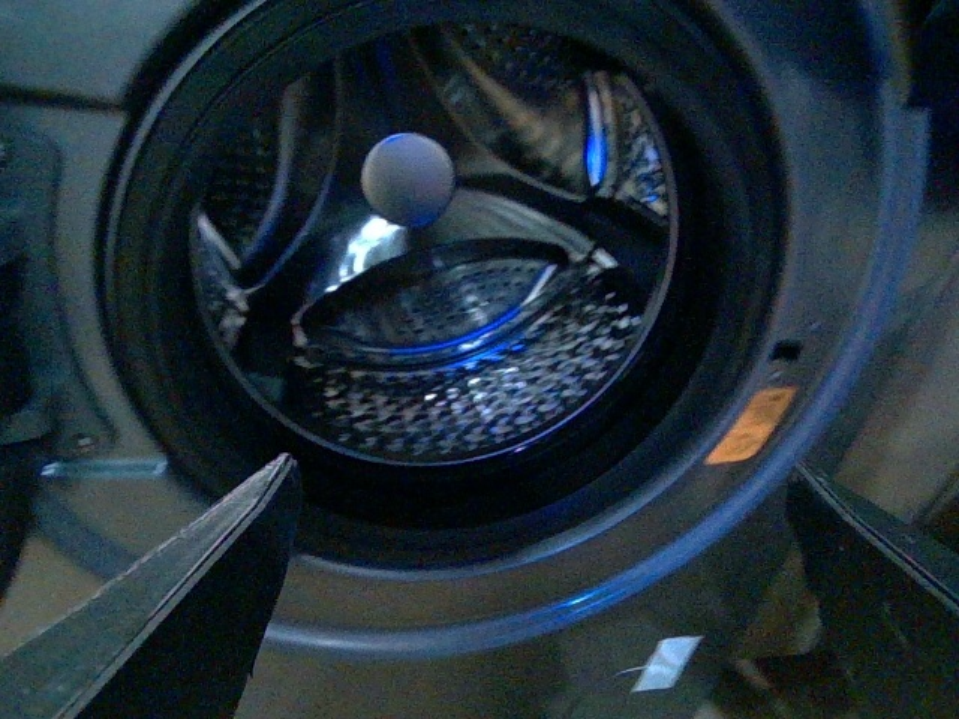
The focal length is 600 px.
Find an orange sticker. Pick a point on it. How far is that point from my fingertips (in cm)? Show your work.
Where the fingertips would meet: pixel (539, 476), depth ≈ 10.2 cm
Orange sticker: pixel (752, 424), depth ≈ 37.2 cm
Forward = object depth - fingertip depth = 37.2 - 10.2 = 27.0 cm
Right of the fingertips ≈ 16.1 cm
Down from the fingertips ≈ 1.7 cm
Total distance = √(forward² + right² + down²) = √(27.0² + 16.1² + 1.7²) = 31.5 cm
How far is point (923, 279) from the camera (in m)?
0.353
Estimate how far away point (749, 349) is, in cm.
35.4
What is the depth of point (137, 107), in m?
0.232
